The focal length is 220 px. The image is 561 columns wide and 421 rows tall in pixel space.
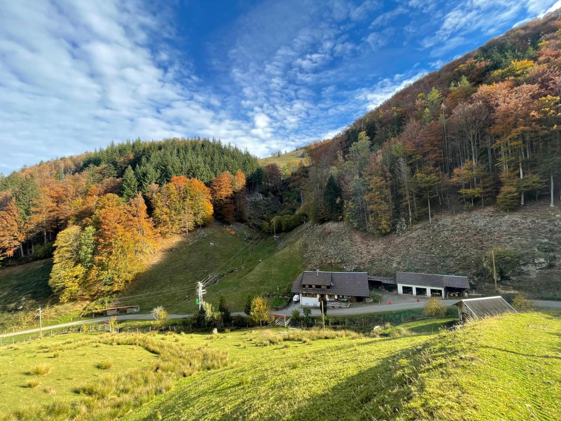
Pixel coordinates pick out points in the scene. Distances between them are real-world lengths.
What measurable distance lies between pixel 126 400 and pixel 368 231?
1792 inches

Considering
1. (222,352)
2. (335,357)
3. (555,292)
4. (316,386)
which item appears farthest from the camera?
(555,292)

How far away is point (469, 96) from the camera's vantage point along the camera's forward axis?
172 feet

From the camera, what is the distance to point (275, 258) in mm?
52031

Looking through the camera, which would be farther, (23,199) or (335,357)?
(23,199)

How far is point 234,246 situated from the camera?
6388cm

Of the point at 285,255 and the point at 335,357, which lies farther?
the point at 285,255

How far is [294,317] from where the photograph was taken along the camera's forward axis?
3044cm

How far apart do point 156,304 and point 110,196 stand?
32.6m

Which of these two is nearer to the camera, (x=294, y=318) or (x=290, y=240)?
(x=294, y=318)

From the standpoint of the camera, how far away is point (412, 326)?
21641 mm

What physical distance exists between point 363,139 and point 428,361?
65676 millimetres

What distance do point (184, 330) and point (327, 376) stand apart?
28088 mm

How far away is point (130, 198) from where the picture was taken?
64.3 meters

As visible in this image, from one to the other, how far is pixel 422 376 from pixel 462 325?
10294 mm

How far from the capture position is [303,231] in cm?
6003

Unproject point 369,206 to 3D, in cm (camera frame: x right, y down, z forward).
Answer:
(1908, -81, 4706)

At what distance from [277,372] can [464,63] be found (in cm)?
10064

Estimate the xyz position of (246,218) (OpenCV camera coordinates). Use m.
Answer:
(-12.19, 2.76, 78.81)

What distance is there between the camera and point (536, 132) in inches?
1371

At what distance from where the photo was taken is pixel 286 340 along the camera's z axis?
22312 mm

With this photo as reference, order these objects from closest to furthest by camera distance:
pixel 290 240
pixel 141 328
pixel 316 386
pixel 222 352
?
1. pixel 316 386
2. pixel 222 352
3. pixel 141 328
4. pixel 290 240

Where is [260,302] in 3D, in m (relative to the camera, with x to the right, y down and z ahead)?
(-2.70, 12.36, 29.66)
